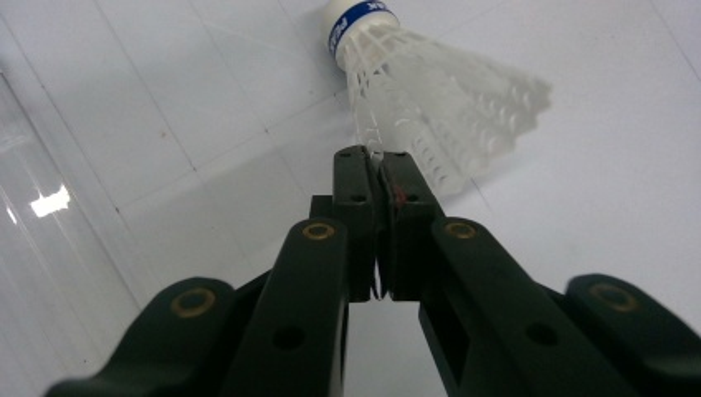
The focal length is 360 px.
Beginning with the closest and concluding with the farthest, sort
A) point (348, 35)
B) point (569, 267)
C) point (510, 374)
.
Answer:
point (510, 374) → point (348, 35) → point (569, 267)

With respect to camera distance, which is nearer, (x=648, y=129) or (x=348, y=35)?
(x=348, y=35)

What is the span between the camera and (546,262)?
14.4cm

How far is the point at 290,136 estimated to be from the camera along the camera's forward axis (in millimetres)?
135

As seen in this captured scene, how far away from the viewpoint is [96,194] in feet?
0.41

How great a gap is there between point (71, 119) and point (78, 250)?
0.05m

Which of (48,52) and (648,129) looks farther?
(648,129)

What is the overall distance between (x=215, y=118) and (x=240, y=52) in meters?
0.03

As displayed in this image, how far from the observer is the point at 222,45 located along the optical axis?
0.14 m

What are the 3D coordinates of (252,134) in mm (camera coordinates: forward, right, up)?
(133, -36, 24)

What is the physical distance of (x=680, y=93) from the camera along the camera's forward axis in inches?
6.31

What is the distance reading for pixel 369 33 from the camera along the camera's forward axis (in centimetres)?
11.1

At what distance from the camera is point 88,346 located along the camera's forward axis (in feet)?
0.39

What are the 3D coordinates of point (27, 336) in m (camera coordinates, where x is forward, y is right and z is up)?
(0.117, -0.106, -0.045)

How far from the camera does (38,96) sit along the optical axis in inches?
4.91

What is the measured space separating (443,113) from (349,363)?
0.10m

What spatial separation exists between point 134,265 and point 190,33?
87 mm

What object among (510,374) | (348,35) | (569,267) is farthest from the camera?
(569,267)

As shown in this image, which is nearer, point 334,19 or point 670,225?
point 334,19

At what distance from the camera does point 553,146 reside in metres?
0.15

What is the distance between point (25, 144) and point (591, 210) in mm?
216

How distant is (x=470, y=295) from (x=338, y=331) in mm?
23

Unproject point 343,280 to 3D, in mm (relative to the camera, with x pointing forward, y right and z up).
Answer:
(66, -1, -15)
